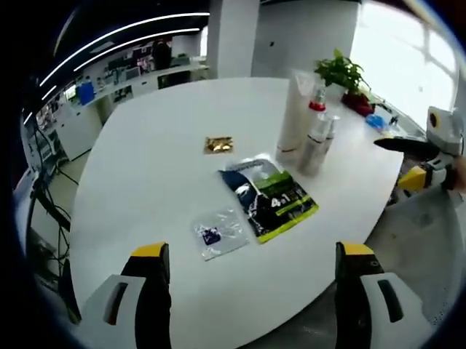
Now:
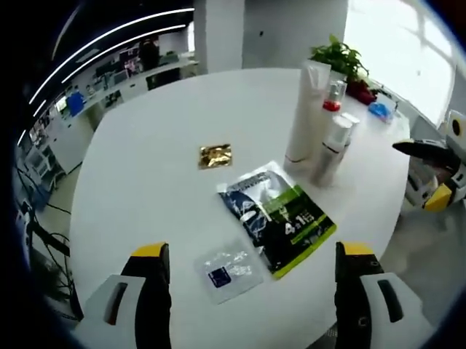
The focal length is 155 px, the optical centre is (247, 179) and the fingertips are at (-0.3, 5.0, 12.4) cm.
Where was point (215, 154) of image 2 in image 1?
[219, 144]
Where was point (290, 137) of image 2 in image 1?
[281, 130]
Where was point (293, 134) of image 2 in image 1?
[283, 127]
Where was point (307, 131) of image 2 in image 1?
[295, 127]
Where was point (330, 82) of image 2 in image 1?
[317, 87]
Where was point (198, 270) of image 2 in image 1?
[193, 230]
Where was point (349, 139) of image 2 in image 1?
[332, 134]
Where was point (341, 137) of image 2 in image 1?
[323, 129]
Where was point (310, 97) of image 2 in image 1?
[297, 98]
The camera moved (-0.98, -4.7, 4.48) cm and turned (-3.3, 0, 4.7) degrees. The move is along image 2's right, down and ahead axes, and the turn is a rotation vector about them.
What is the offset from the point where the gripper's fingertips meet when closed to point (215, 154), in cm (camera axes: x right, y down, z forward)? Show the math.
Same point in image 1: (219, 144)
Lens distortion: too large to triangulate
Depth by eye ≈ 29.0 cm
Right of the camera ≈ -6.3 cm
Down from the camera ≈ -4.7 cm
From the fingertips = (right, down, depth) − fingertips = (-6.3, -4.7, 29.0) − (-0.3, 5.0, 12.4) = (-6.0, -9.7, 16.6) cm
If I closed now, would that point be between the fingertips? no
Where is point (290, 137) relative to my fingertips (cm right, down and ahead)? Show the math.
Same point in image 1: (281, 130)
Lens distortion: small
Without the rotation = (281, 130) rotated by (3.3, 0, -4.7) degrees = (277, 117)
Parallax in y = 117 − 137 = -20 px
Pixels from centre = 117 − 179 = -62 px
Depth = (focal length × move down − pixels from centre × move ahead) ÷ parallax = (155 × (-4.7) − (-62) × 4.48) ÷ (-20) = (-728.5 − (-277.76)) ÷ (-20) = -450.74 ÷ (-20) = 22.5 cm
Right of the camera ≈ 6.6 cm
Down from the camera ≈ -6.4 cm
From the fingertips = (right, down, depth) − fingertips = (6.6, -6.4, 22.5) − (-0.3, 5.0, 12.4) = (6.9, -11.4, 10.1) cm
If I closed now, would that point be between the fingertips? no
